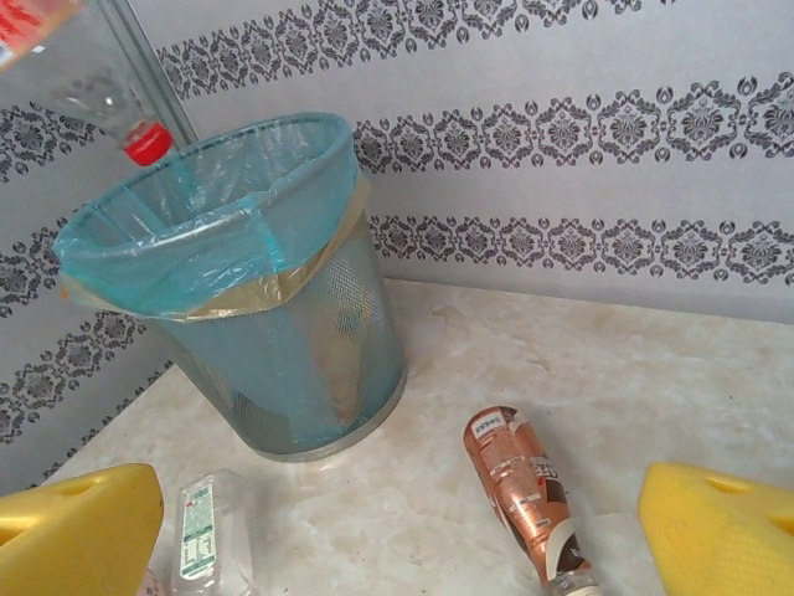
<question>Suppose the copper-labelled bottle at <519, 487> was accidentally set down in the held bottle at <75, 62>'s spot. To return it, should it go left or right in this view?
1) right 2) left</question>
<answer>1</answer>
<question>Taking x as the pixel column, increasing rightward, which object would argmax over x return: the held bottle at <75, 62> or the copper-labelled bottle at <519, 487>?
1) the held bottle 2) the copper-labelled bottle</question>
<answer>2</answer>
<question>If you crop this photo a little at a time from the bottom edge, which of the held bottle at <75, 62> or the copper-labelled bottle at <519, 487> gets cut off first?
1) the held bottle 2) the copper-labelled bottle</question>
<answer>2</answer>
